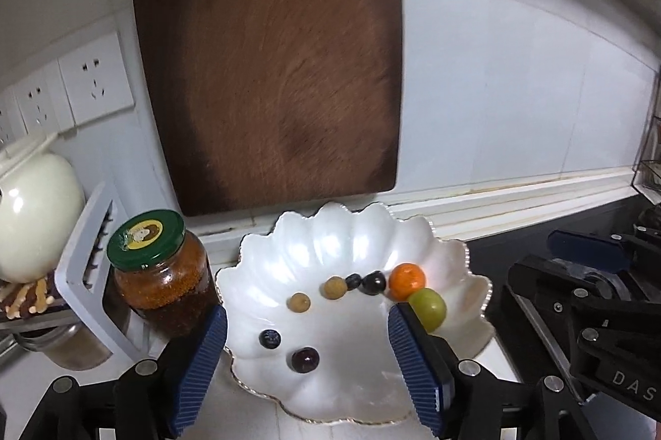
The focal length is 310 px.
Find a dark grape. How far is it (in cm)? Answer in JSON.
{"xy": [305, 359], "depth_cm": 27.8}
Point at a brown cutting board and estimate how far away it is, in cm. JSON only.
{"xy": [270, 47], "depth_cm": 26.0}
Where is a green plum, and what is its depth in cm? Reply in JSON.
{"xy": [429, 306], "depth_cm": 29.0}
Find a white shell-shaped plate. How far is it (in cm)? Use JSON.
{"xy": [341, 389], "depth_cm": 26.9}
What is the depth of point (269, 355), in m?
0.299
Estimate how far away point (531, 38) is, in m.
0.294
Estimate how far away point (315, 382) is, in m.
0.276
